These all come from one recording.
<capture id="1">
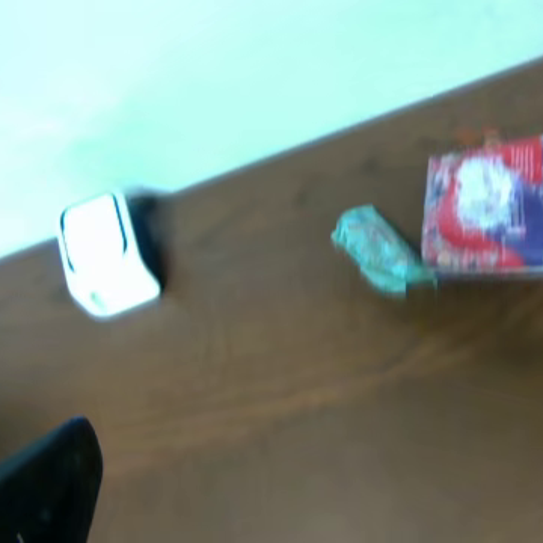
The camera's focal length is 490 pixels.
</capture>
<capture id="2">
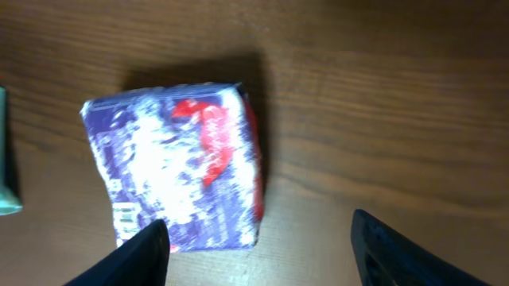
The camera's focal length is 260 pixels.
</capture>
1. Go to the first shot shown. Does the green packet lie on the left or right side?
Right.
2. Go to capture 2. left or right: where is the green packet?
Left.
